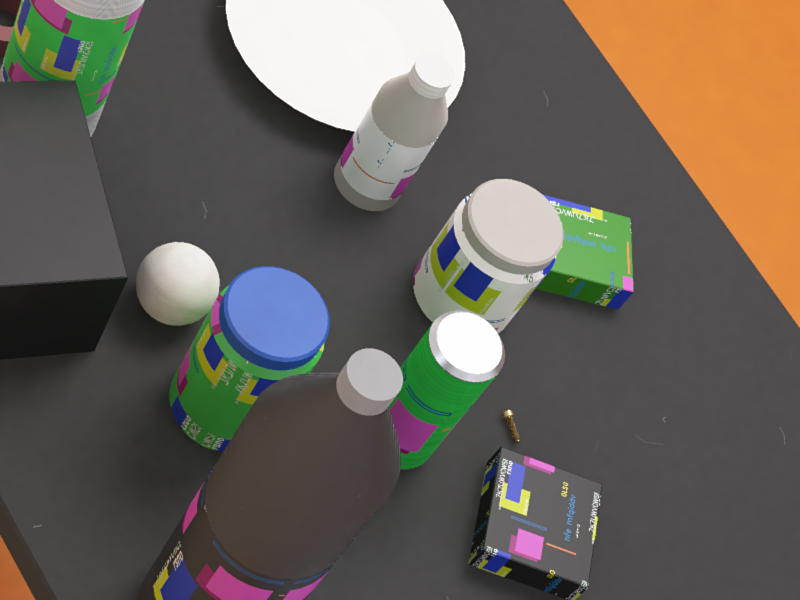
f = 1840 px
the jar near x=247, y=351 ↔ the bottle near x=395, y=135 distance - 0.25 m.
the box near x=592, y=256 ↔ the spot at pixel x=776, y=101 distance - 1.56 m.
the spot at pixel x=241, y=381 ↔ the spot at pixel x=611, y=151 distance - 0.48 m.
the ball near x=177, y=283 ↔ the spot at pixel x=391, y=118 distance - 0.20 m.
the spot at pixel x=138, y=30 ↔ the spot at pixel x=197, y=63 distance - 0.05 m.
